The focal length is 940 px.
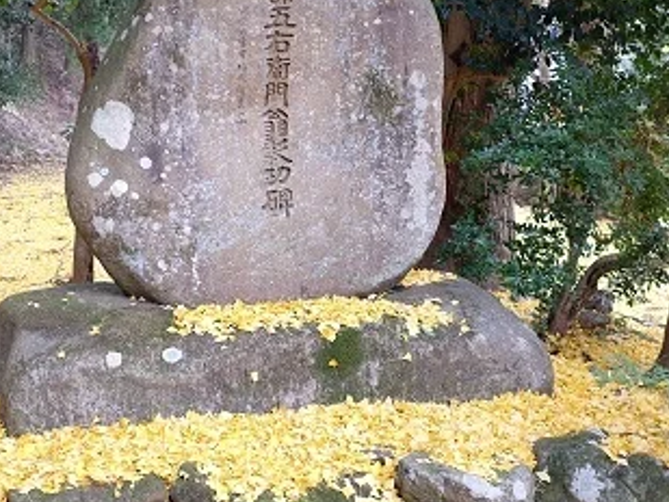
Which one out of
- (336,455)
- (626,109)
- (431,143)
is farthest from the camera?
(626,109)

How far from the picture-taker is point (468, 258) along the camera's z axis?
7143 mm

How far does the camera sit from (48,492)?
12.7ft

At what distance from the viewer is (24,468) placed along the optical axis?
4060 mm

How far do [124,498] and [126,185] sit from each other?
1679 mm

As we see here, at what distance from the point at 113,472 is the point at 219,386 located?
2.58 feet

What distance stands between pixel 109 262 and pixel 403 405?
1725mm

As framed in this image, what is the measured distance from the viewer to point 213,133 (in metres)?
4.96

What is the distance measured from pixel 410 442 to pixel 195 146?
1885mm

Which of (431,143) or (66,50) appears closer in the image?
(431,143)

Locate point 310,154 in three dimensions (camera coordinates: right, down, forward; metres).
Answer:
(-0.13, -0.53, 5.17)

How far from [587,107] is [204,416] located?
359 centimetres

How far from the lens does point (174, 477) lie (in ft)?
13.4

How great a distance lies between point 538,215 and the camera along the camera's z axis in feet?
22.1

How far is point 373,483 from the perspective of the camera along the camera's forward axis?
13.5ft

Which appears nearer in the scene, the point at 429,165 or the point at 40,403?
the point at 40,403

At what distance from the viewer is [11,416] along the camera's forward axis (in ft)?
14.4

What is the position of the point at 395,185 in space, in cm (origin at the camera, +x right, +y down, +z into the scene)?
(34, -37, 535)

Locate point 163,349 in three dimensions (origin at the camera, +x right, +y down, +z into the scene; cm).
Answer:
(-84, 49, 459)

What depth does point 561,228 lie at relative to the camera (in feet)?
22.5

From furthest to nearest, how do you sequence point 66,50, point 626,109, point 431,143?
1. point 66,50
2. point 626,109
3. point 431,143

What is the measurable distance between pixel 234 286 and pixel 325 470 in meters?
1.34

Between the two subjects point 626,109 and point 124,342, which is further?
point 626,109
